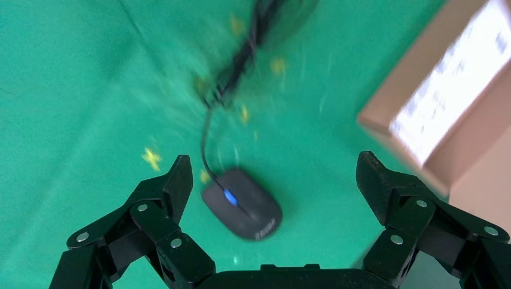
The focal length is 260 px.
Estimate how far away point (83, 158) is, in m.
0.228
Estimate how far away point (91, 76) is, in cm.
20.5
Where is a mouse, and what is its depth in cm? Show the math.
Location: (243, 206)
Opposite edges: (225, 225), (261, 187)
Apparent size = √((261 − 225)² + (225 − 187)²) = 52 px
Physical size ≈ 6.2 cm
Distance from the camera = focal length × physical size ÷ apparent size = 260 × 6.2 ÷ 52 = 31.0 cm
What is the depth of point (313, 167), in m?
0.327
